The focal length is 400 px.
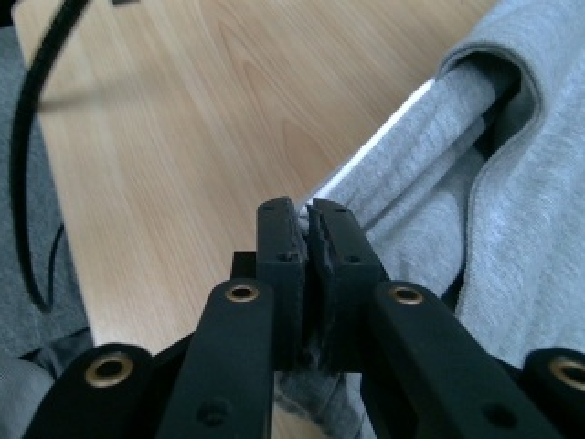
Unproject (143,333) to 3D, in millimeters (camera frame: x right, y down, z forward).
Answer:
(-68, 52, 177)

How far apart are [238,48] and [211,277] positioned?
0.578 ft

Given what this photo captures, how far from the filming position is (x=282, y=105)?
25.9 cm

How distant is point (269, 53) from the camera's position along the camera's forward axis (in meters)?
0.284

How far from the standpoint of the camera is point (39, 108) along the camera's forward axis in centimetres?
23.6

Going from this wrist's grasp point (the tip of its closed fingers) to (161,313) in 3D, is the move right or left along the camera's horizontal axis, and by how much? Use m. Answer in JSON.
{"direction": "left", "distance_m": 0.063}

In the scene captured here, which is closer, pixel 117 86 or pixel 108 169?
pixel 108 169

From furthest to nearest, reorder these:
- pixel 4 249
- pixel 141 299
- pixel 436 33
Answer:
pixel 4 249 > pixel 436 33 > pixel 141 299

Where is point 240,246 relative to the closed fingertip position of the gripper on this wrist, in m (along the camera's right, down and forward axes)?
(-0.029, 0.007, 0.092)

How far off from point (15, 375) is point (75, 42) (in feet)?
0.727

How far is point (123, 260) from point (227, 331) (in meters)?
0.153

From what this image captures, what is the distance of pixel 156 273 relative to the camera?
0.630 feet

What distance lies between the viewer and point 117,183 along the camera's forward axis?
0.216 m

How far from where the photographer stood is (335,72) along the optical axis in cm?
28.1

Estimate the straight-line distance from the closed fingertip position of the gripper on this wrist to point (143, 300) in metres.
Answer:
0.107

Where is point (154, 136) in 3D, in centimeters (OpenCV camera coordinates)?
(-8.3, -5.0, 23.5)

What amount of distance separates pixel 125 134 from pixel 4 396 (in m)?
0.161

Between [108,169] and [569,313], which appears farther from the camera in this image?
[108,169]

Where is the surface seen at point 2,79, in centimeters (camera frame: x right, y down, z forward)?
(-80.7, -39.0, 105.0)

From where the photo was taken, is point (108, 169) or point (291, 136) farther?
point (291, 136)

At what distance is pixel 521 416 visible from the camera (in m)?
0.048

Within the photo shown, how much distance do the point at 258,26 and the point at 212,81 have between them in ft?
0.227

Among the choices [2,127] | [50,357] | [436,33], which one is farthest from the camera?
[2,127]

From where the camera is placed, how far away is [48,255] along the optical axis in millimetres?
817

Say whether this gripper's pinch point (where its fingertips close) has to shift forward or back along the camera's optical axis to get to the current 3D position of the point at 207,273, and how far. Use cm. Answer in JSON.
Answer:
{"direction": "forward", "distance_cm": 8.3}

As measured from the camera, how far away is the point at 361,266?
0.078m

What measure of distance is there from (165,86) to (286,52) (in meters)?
0.091
